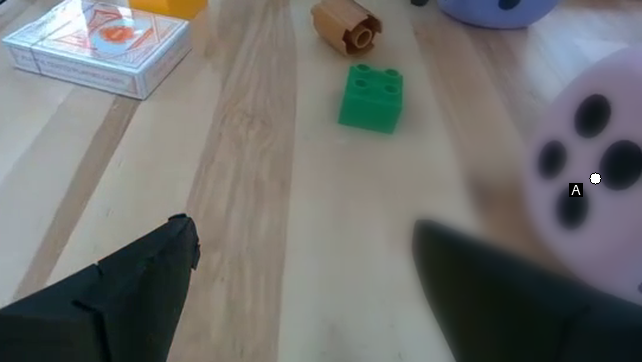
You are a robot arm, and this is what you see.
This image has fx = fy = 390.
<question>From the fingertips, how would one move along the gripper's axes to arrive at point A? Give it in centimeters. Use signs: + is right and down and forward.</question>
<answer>(11.0, -0.2, 3.6)</answer>
